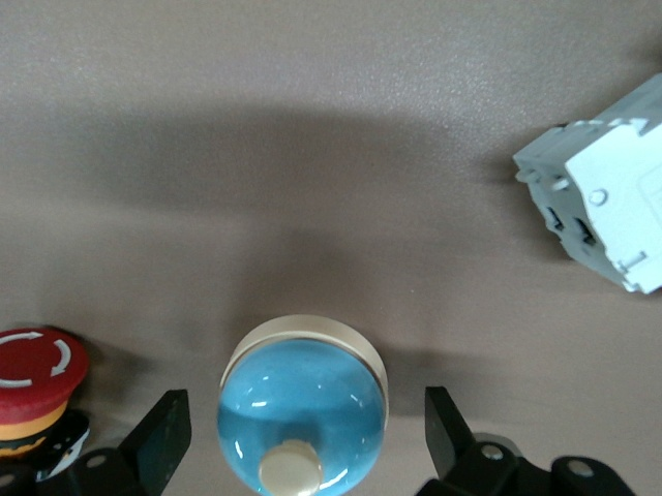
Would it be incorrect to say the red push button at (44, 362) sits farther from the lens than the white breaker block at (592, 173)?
No.

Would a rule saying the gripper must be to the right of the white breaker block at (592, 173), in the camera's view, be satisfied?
No.

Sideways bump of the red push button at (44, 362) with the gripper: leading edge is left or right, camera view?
Left.

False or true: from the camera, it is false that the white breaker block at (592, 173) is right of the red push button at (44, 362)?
False.

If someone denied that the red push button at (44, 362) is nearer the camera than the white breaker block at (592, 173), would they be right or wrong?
Right.

